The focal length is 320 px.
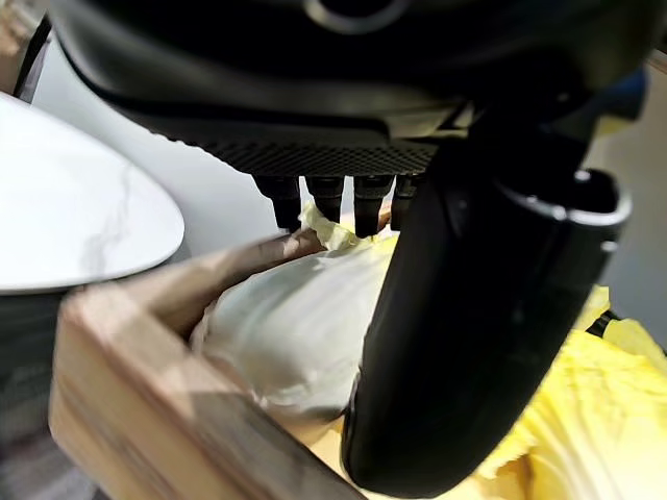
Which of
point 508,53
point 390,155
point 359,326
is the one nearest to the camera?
point 508,53

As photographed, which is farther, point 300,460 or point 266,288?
point 266,288

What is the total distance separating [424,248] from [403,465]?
0.143 feet

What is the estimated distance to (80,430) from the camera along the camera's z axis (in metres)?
0.094

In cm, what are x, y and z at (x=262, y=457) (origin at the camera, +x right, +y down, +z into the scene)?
(-2.0, 4.3, 7.0)

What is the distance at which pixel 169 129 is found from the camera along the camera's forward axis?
6.1cm

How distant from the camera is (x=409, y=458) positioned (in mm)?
61

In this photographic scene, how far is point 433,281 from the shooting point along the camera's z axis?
48 millimetres

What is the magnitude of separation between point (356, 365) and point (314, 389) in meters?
0.016

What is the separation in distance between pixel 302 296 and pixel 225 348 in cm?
3.2

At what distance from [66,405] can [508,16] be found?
140mm

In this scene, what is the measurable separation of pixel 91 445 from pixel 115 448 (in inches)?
0.51

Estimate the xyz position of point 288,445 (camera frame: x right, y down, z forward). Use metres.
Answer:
(-0.014, 0.042, 0.073)

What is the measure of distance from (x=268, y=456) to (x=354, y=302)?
0.058m

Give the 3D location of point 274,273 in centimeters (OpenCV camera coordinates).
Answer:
(-3.0, 0.4, 12.6)

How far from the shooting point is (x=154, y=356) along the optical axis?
0.079 meters

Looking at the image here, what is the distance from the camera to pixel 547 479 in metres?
0.146

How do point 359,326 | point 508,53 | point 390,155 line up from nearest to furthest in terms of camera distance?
point 508,53
point 390,155
point 359,326

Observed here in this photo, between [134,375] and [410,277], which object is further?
[134,375]

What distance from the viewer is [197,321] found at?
10.9cm

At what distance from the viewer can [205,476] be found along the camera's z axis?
0.239 ft

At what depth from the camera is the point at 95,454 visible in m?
0.094

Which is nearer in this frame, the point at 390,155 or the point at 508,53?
the point at 508,53
